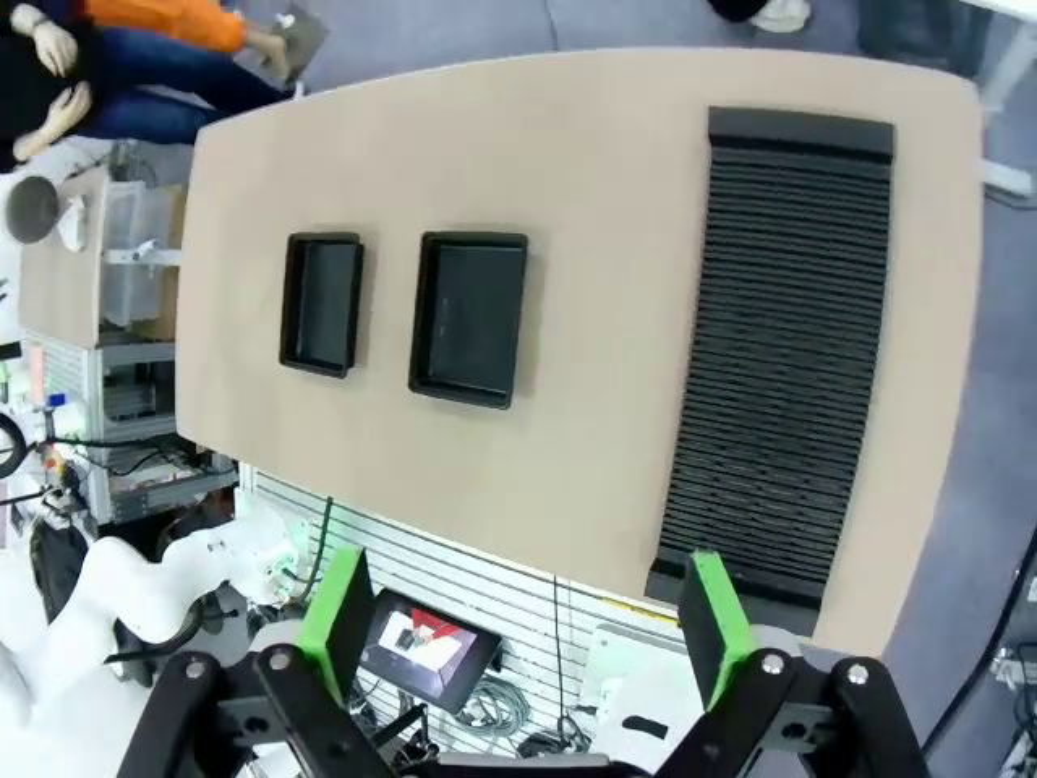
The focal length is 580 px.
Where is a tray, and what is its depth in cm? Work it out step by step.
Position in the image: (472, 318)
Edge pixels: (459, 401), (476, 232)
Apparent size = √((476 - 459)² + (401 - 232)²) = 170 px
Actual size ≈ 19.1 cm
Distance = focal length · actual size / apparent size = 580 · 19.1 / 170 = 65.2 cm
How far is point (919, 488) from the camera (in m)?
0.456
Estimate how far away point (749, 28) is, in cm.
120.2
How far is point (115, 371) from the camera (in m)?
2.143
